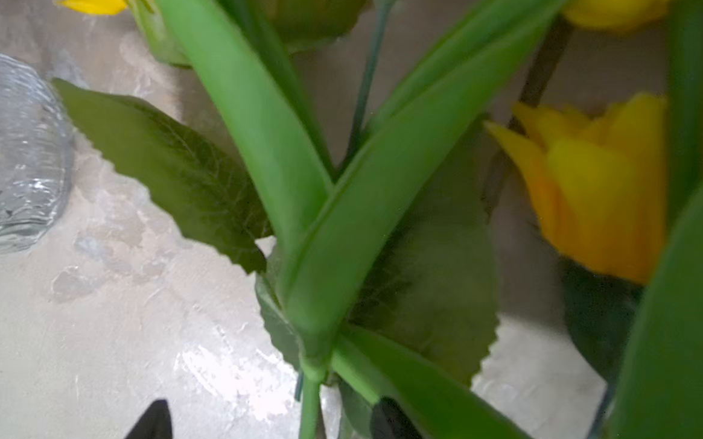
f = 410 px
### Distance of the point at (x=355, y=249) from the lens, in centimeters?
The point at (x=355, y=249) sits about 9.4 cm away.

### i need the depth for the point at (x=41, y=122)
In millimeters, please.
144 mm from the camera.

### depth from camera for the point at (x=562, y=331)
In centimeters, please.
Looks like 13.5 cm.

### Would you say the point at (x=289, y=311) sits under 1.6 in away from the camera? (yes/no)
no

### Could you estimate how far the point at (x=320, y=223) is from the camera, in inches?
I'd say 3.5 in.

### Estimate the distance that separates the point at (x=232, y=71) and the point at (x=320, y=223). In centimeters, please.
Looks like 3.5 cm.

